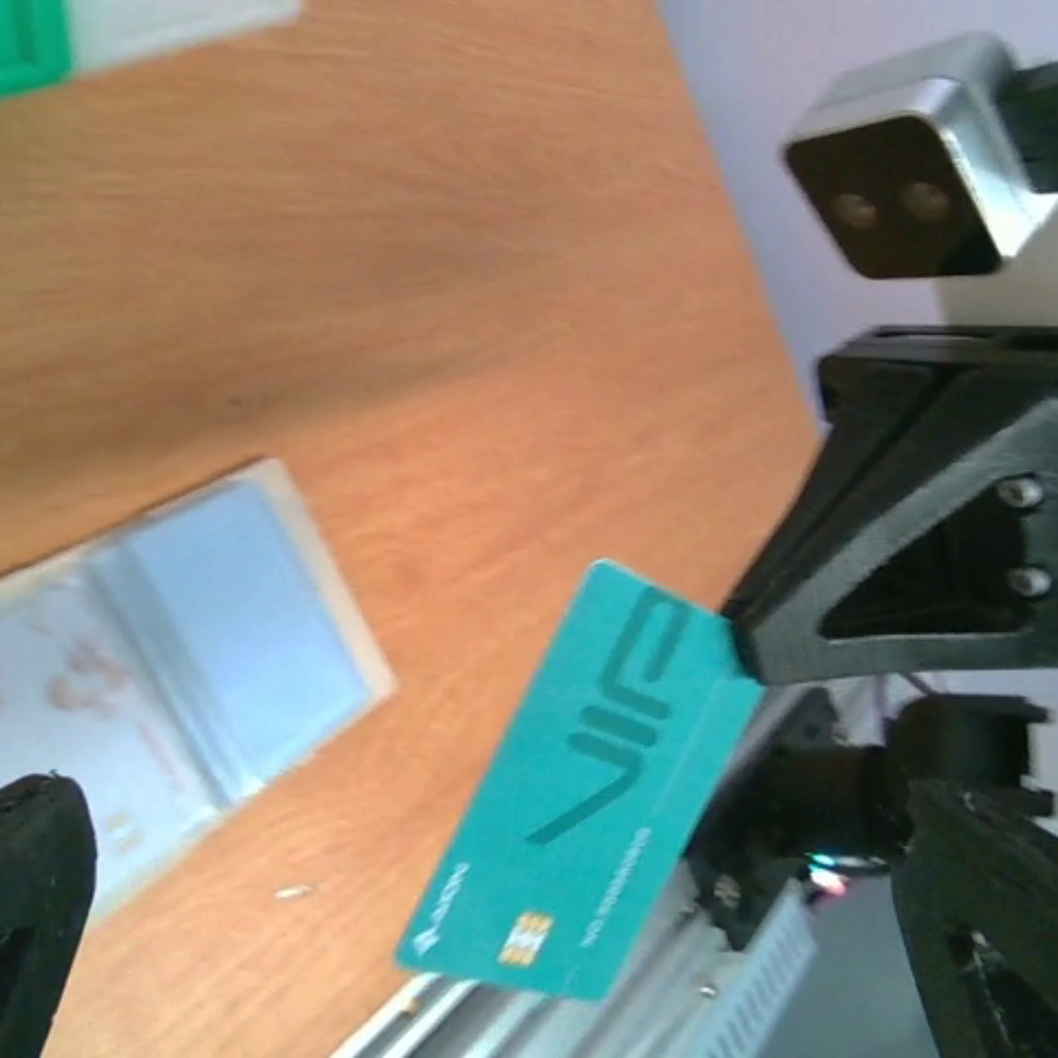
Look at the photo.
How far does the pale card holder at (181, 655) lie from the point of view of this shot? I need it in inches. Roughly 11 inches.
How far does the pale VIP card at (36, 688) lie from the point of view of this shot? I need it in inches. Roughly 10 inches.
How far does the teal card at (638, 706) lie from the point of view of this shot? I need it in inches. Roughly 7 inches.
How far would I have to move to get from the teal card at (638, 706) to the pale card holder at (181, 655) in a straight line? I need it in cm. Roughly 18 centimetres.
